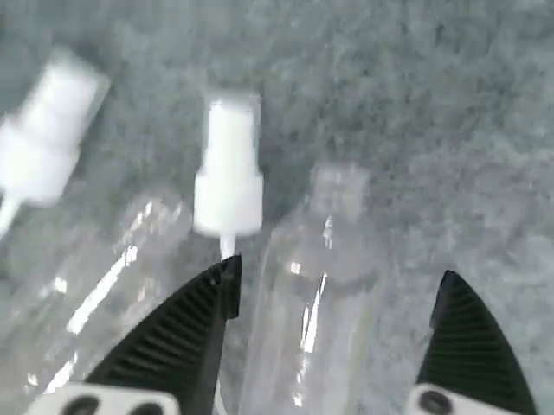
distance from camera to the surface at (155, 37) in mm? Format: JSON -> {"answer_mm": 128}
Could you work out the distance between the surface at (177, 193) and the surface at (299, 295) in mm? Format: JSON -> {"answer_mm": 63}
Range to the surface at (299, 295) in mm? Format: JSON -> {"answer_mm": 158}
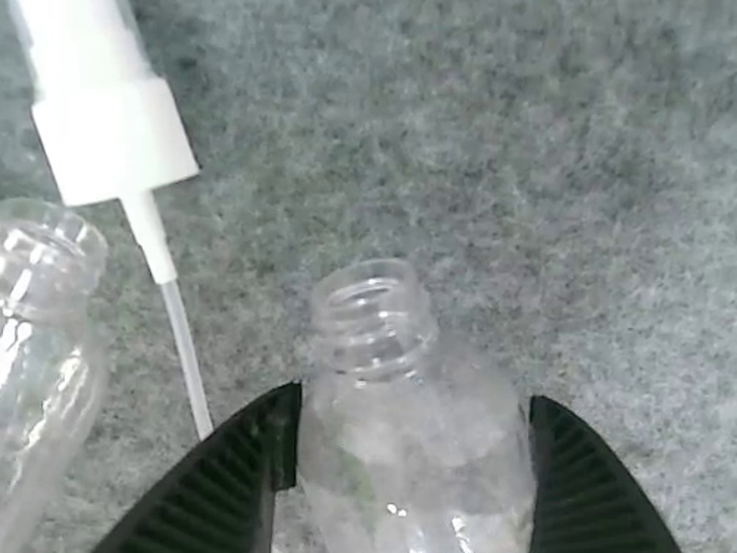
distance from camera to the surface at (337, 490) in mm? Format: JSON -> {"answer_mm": 124}
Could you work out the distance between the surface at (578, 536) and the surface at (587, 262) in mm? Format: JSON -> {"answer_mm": 62}
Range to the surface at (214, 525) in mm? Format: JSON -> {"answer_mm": 94}
